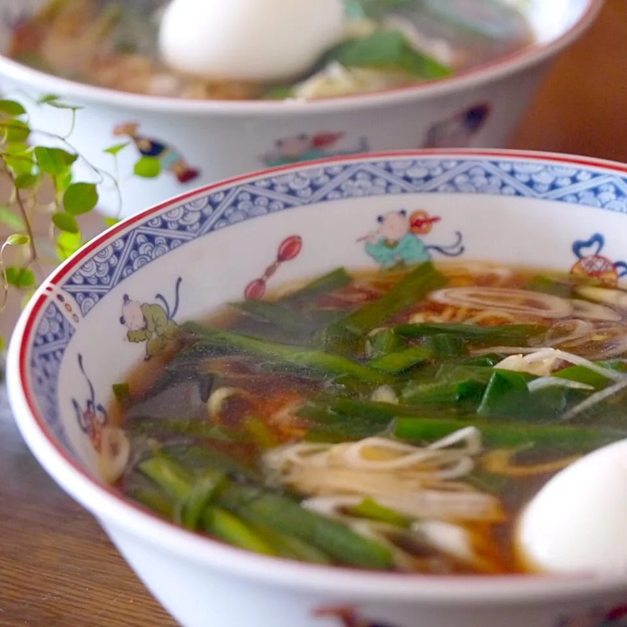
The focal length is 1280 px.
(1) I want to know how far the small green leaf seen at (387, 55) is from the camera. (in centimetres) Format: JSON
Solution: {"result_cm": 44.1}
